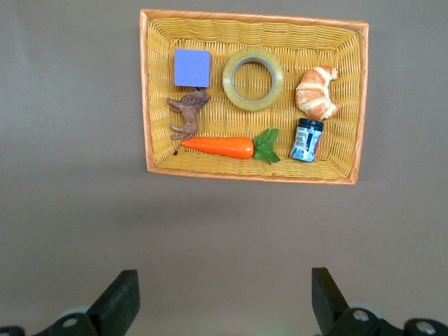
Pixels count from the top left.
What's the move from fingertips to the croissant, per gripper axis, in centimeters? Reply in plain English.
=> Along the gripper's own axes, the croissant is offset from the fingertips by 13.7cm right, 13.9cm up and 39.0cm forward.
For the fingers to point straight at the tape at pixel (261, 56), how much horizontal and vertical travel is needed, in centimeters? Reply in plain English.
=> The end effector points straight at the tape after shifting 4.3cm right and 21.2cm up.
How deep is the tape relative to the fingertips, in the gripper's pointing direction, in centimeters? Reply in plain English.
=> Measured along the approach axis, the fingertips are short of the tape by 38.8cm.
